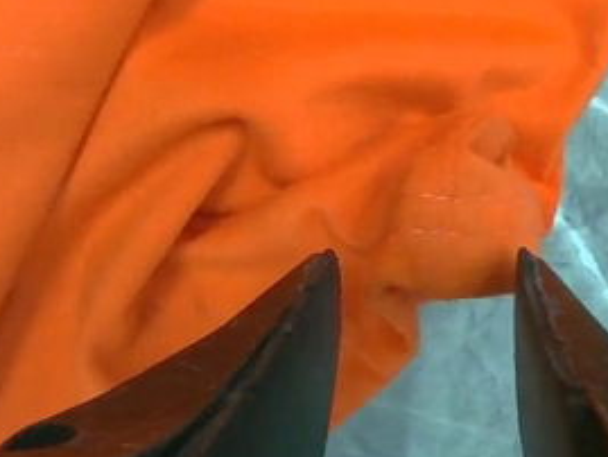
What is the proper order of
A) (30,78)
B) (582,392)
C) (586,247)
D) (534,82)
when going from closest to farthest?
(582,392)
(30,78)
(534,82)
(586,247)

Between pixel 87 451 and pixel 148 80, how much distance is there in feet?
0.330

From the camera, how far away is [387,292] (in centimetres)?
17.0

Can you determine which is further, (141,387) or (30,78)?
(30,78)

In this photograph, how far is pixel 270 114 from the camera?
0.548 ft

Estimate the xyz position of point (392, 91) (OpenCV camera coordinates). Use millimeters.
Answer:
(17, -27, 173)

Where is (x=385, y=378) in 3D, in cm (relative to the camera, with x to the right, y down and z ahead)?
(1.7, 3.1, 18.5)

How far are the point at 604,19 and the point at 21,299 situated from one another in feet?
0.433

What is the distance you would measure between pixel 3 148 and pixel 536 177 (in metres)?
0.105

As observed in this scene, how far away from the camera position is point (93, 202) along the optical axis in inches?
6.91

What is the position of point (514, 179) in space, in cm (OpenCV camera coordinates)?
(4.1, -0.9, 16.8)

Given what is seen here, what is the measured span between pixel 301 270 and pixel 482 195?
0.142 feet

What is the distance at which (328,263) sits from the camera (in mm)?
144

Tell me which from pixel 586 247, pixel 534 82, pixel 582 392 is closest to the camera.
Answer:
pixel 582 392

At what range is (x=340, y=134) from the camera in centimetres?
17.3

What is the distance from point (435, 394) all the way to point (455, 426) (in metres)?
0.011

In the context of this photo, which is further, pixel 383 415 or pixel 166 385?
pixel 383 415

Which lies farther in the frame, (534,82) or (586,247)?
(586,247)

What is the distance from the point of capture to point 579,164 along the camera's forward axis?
20.2cm

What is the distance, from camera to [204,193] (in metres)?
0.174

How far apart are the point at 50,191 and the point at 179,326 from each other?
0.040 meters

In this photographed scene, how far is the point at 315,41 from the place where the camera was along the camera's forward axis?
0.171 m

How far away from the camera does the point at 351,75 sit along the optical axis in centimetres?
16.9
